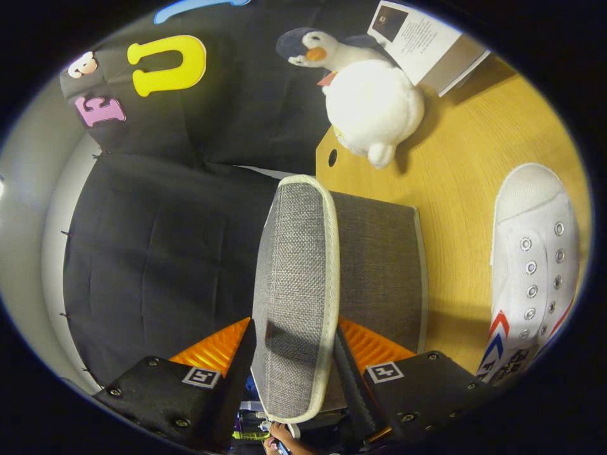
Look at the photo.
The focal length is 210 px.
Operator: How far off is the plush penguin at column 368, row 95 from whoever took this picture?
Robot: I'd say 0.19 m.
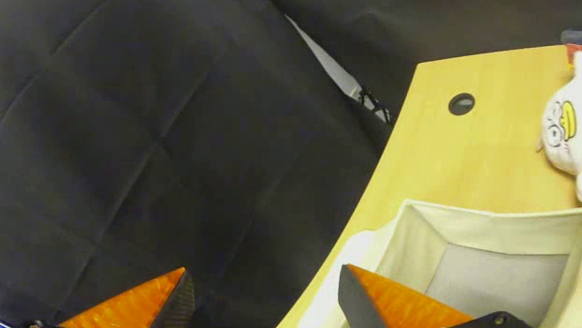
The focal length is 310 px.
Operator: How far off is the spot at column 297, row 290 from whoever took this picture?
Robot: I'd say 0.99 m.
